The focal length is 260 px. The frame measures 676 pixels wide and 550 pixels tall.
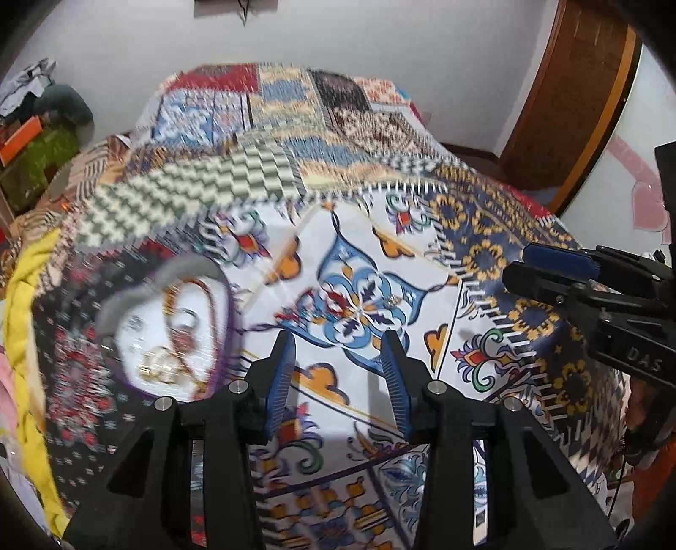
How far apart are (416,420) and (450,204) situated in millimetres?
241

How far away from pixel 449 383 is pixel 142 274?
249 millimetres

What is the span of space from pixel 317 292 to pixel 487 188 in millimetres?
228

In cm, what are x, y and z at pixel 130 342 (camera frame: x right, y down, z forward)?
(-12.7, 4.2, 11.6)

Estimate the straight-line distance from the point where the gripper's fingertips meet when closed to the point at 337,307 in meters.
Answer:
0.055

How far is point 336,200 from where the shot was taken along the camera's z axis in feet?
0.718

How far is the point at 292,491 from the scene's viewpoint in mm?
101

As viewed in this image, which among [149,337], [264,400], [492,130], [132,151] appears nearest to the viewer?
[264,400]

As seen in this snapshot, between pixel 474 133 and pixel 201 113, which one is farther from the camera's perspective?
pixel 474 133

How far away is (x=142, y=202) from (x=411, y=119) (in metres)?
0.667

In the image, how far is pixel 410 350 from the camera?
16.9cm

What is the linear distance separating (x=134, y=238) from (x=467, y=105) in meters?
2.056

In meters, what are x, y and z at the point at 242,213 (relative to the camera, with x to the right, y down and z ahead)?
(-0.076, -0.047, 0.192)

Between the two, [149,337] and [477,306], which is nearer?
[149,337]

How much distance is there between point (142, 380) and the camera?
0.105 m

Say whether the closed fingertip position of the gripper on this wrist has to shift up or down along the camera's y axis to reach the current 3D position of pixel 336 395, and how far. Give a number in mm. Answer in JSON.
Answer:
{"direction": "down", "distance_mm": 38}

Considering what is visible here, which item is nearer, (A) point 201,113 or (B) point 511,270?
(B) point 511,270

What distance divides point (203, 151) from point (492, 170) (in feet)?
6.994

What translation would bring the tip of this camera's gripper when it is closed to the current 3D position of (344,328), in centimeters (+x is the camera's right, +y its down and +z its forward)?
(0.4, 0.3, 4.5)

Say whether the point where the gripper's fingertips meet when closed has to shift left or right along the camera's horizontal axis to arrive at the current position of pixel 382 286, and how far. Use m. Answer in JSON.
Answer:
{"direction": "right", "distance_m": 0.034}

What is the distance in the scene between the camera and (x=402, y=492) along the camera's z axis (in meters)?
0.106

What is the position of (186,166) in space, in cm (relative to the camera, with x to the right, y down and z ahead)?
(-17.4, -12.0, 24.0)

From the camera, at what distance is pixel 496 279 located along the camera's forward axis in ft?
0.632

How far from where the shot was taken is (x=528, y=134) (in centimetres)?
136.6

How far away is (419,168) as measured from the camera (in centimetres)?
35.4

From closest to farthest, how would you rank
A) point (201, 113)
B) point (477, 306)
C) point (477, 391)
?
point (477, 391)
point (477, 306)
point (201, 113)

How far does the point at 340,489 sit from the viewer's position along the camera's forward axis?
0.105 m
